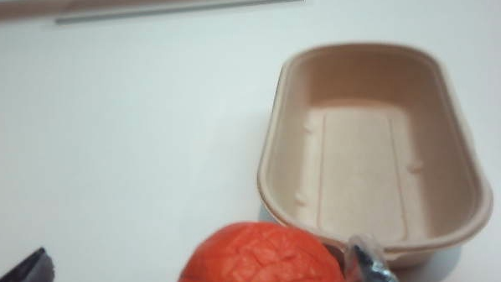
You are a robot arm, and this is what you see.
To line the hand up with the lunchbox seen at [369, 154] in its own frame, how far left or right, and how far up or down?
right by 10.0 cm and down by 9.1 cm
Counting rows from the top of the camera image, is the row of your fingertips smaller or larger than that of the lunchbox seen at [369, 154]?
larger
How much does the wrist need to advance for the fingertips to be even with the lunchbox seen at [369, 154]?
15.4 cm
